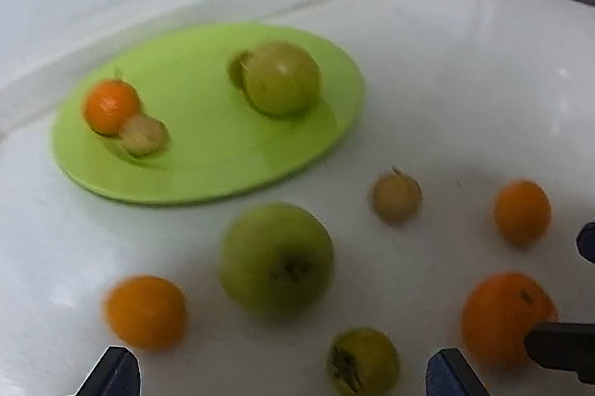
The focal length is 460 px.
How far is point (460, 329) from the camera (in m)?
0.20
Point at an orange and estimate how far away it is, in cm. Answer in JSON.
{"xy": [145, 311], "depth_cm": 18.3}
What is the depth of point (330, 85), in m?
0.31
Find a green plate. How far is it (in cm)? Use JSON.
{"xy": [223, 150], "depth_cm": 28.2}
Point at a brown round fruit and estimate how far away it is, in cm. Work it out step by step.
Pixel: (397, 197)
Edges: (377, 216), (414, 179)
Apparent size = sqrt((414 - 377)^2 + (216 - 179)^2) = 52 px
True size ≈ 2.7 cm
Distance = focal length * true size / apparent size = 460 * 2.7 / 52 = 23.9 cm
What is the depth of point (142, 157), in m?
0.28
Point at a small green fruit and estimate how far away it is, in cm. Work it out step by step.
Pixel: (364, 361)
Edges: (329, 377), (396, 351)
Apparent size = sqrt((396 - 329)^2 + (377 - 351)^2) = 72 px
True size ≈ 2.7 cm
Distance = focal length * true size / apparent size = 460 * 2.7 / 72 = 17.2 cm
